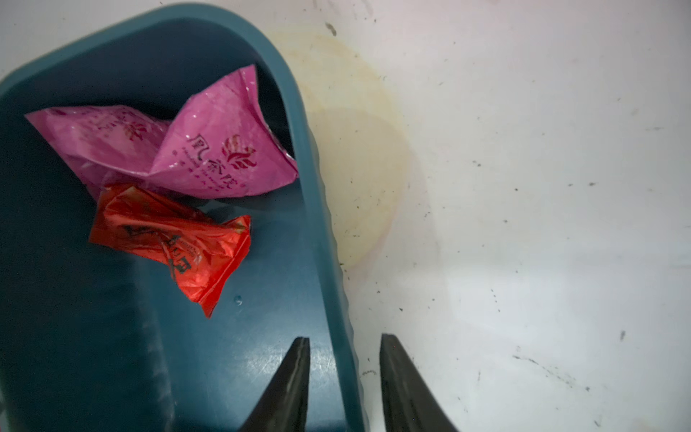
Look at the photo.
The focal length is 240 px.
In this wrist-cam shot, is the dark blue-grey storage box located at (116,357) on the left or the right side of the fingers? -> Left.
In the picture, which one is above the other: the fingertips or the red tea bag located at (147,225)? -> The red tea bag located at (147,225).
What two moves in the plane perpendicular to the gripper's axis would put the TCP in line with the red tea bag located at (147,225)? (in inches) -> 4.3 inches to the left, 0.8 inches up.
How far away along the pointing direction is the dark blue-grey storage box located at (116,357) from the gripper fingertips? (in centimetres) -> 3.5 centimetres.
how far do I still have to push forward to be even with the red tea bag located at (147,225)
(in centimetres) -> 5.4 centimetres.
